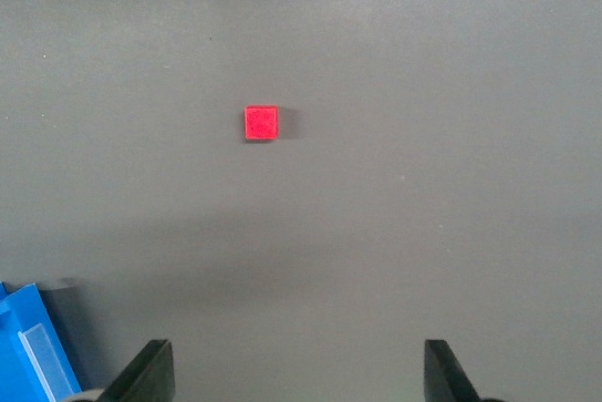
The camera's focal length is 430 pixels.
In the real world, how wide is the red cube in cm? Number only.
3.7
